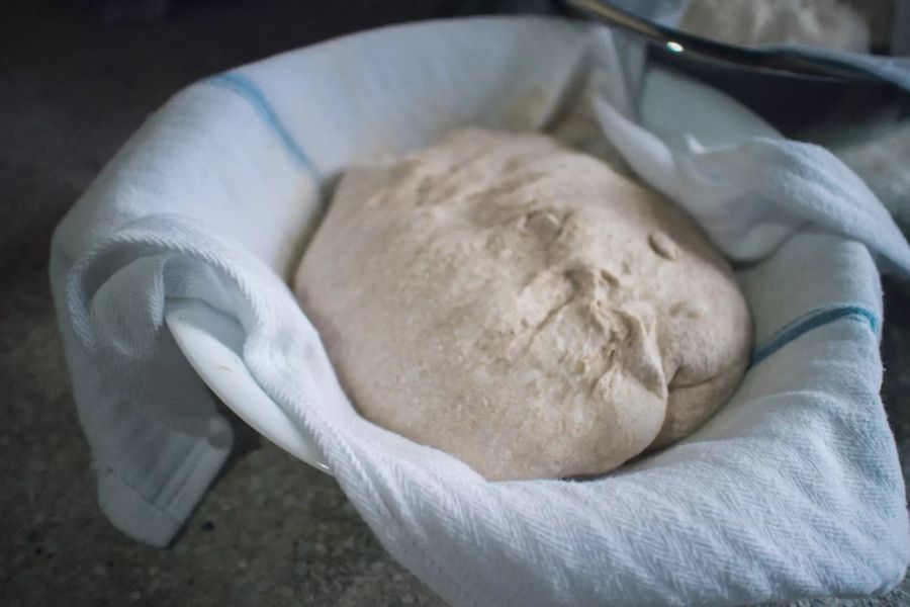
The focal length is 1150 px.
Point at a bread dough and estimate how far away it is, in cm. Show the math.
Position in the image: (523, 307)
Edges: (308, 250), (745, 363)
Span in pixels = √((745 − 308)² + (363 − 250)²) = 451 px
Actual span ≈ 19.0 cm
Depth = focal length × actual span / span in pixels = 1150 × 19.0 / 451 = 48.4 cm
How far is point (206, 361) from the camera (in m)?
0.43
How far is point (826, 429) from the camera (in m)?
0.43
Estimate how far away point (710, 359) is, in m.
0.48
